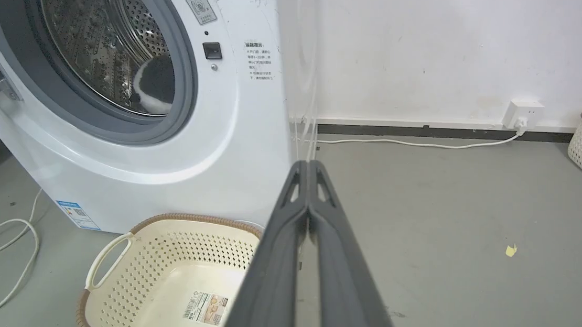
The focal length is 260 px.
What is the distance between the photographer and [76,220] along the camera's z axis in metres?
0.676

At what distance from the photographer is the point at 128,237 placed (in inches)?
20.40

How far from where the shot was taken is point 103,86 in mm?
550

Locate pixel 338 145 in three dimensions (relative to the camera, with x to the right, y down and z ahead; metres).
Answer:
(0.173, -0.068, 0.933)

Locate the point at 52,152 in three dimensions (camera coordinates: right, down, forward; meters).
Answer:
(-0.469, -0.021, 0.506)

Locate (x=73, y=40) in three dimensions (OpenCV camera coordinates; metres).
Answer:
(-0.447, -0.252, 0.514)

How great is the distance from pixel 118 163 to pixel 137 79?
20.1cm

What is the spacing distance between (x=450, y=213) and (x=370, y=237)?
237 millimetres

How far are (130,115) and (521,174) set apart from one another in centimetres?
108.2

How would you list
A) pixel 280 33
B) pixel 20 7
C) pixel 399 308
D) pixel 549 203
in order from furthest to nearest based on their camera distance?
pixel 549 203
pixel 399 308
pixel 20 7
pixel 280 33

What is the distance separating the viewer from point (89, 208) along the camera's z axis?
617mm

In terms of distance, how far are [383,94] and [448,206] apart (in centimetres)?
40.5

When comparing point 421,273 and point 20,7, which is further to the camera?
point 421,273

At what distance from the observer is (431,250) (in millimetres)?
606

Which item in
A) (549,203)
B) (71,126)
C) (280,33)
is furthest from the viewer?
(549,203)

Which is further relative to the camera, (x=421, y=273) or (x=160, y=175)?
(x=421, y=273)

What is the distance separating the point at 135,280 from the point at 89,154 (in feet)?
0.886

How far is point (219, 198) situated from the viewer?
50.2cm

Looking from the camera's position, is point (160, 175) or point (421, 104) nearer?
point (160, 175)

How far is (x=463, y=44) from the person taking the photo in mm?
710

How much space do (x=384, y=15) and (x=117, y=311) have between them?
940mm

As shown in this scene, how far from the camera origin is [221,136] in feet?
1.389

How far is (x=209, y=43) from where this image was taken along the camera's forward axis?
32.9 cm
